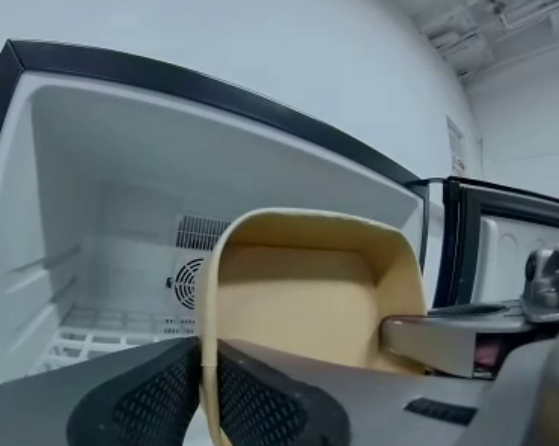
**Question:** Estimate how far from the lens the spot at pixel (386, 217) is.
A) 2.8 centimetres
B) 13.6 centimetres
C) 29.6 centimetres
D) 6.2 centimetres
**Answer:** C

**Question:** How far from the camera would you say the spot at pixel (130, 107) is?
A) 21.3 centimetres
B) 9.8 centimetres
C) 4.5 centimetres
D) 46.4 centimetres
**Answer:** B

**Question:** Estimate how far from the lens the spot at pixel (327, 237) is.
A) 16.1 centimetres
B) 7.9 centimetres
**Answer:** A

